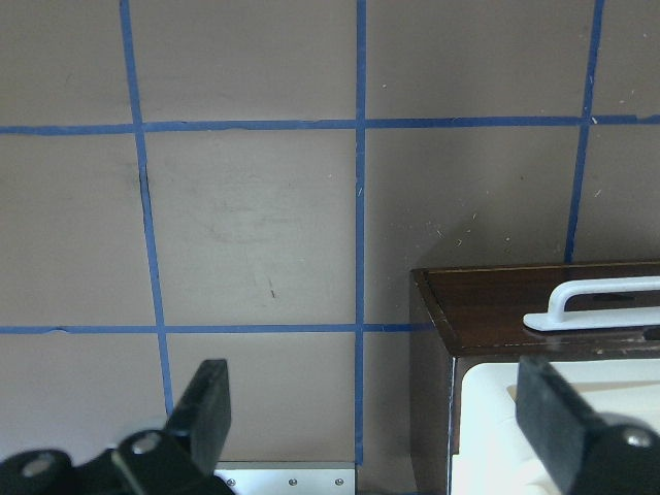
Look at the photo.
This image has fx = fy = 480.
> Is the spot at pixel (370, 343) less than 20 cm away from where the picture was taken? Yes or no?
No.
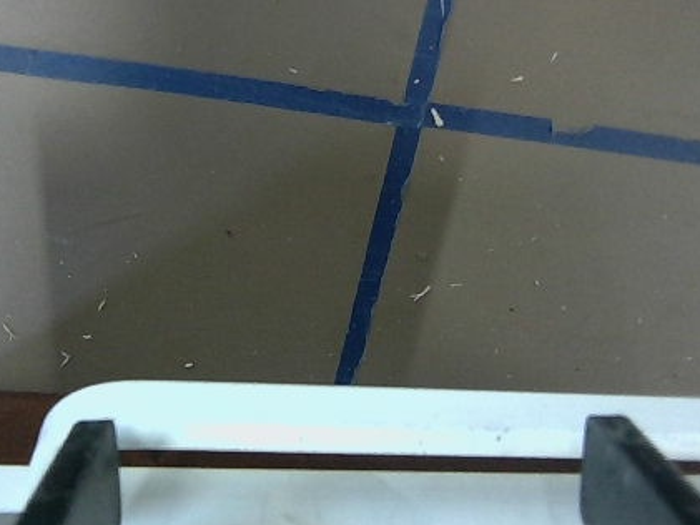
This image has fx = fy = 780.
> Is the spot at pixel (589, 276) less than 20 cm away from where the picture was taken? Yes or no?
No.
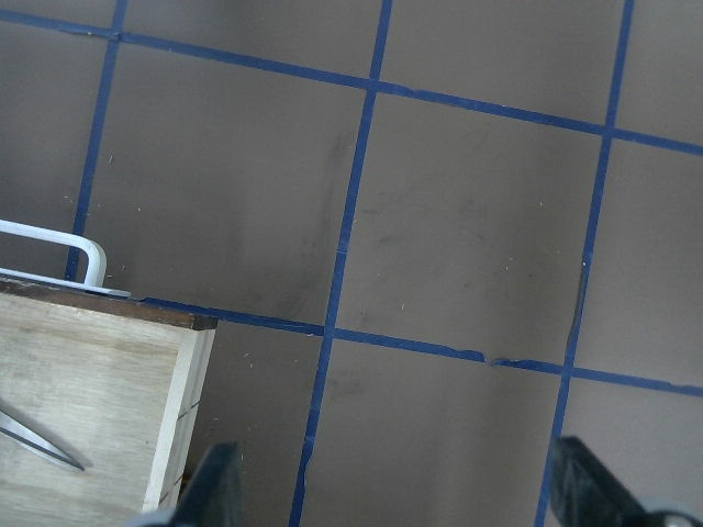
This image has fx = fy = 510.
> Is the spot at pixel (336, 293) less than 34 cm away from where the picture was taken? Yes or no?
No.
